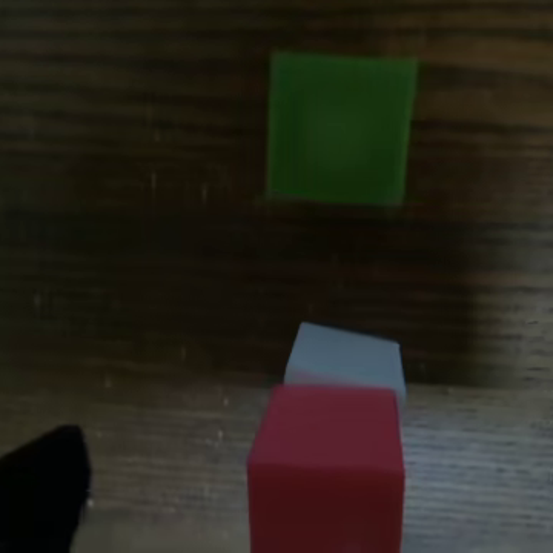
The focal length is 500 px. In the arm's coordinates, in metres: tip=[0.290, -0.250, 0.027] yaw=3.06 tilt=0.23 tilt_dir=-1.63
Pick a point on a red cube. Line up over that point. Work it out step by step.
Red cube: pixel (326, 467)
Where the gripper would land: (318, 462)
Error right in the image ≈ 0.002 m
Error up in the image ≈ 0.009 m
Image right, in the arm's axes = (cos(yaw), sin(yaw)) = (cos(3.06), sin(3.06)) = (-0.997, 0.082)
Image up, in the arm's axes = (-sin(yaw), cos(yaw)) = (-0.082, -0.997)
Move = error right × image right + error up × image up = 0.002 × (-0.997, 0.082) + 0.009 × (-0.082, -0.997) = (-0.003, -0.009) m
Goal = tip + move = (0.290, -0.250) + (-0.003, -0.009) = (0.287, -0.259) m
Distance to move = √((-0.003)² + (-0.009)²) = 0.009 m
Lined up before the move (within 0.02 m)? 0.009 < 0.02, so yes
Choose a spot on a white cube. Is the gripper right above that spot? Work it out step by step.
White cube: pixel (344, 364)
Where the gripper would land: (318, 462)
Error right in the image ≈ 0.005 m
Error up in the image ≈ 0.012 m
Image right, in the arm's axes = (cos(yaw), sin(yaw)) = (cos(3.06), sin(3.06)) = (-0.997, 0.082)
Image up, in the arm's axes = (-sin(yaw), cos(yaw)) = (-0.082, -0.997)
Move = error right × image right + error up × image up = 0.005 × (-0.997, 0.082) + 0.012 × (-0.082, -0.997) = (-0.006, -0.012) m
Goal = tip + move = (0.290, -0.250) + (-0.006, -0.012) = (0.284, -0.262) m
Distance to move = √((-0.006)² + (-0.012)²) = 0.013 m
Lined up (within 0.02 m)? 0.013 < 0.02, so yes
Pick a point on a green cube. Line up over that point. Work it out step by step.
Green cube: pixel (343, 126)
Where the gripper would land: (318, 462)
Error right in the image ≈ 0.004 m
Error up in the image ≈ 0.063 m
Image right, in the arm's axes = (cos(yaw), sin(yaw)) = (cos(3.06), sin(3.06)) = (-0.997, 0.082)
Image up, in the arm's axes = (-sin(yaw), cos(yaw)) = (-0.082, -0.997)
Move = error right × image right + error up × image up = 0.004 × (-0.997, 0.082) + 0.063 × (-0.082, -0.997) = (-0.009, -0.062) m
Goal = tip + move = (0.290, -0.250) + (-0.009, -0.062) = (0.281, -0.312) m
Distance to move = √((-0.009)² + (-0.062)²) = 0.063 m
Lined up before the move (within 0.02 m)? 0.063 ≥ 0.02, so no
